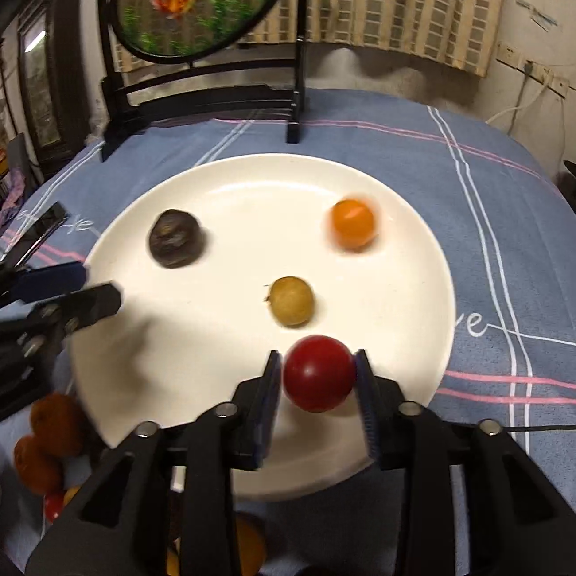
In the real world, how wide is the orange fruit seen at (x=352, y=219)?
1.2 inches

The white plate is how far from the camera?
6.2 inches

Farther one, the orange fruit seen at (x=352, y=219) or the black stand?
The black stand

